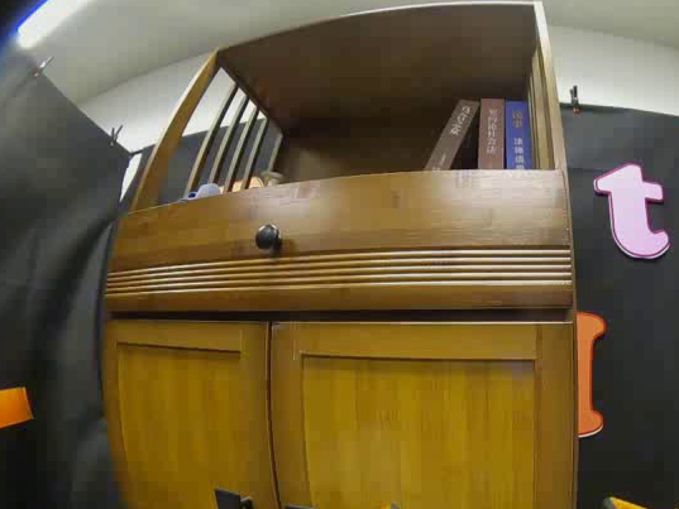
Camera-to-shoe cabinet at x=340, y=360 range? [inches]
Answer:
about 14.0 inches
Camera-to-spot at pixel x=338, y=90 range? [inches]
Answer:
about 32.6 inches
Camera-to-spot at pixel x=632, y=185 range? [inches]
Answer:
about 32.6 inches
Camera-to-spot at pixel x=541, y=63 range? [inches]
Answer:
about 18.3 inches
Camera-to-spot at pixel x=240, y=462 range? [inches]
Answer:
about 14.4 inches
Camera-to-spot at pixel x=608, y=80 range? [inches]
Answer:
about 61.0 inches
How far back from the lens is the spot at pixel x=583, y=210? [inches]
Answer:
about 33.4 inches
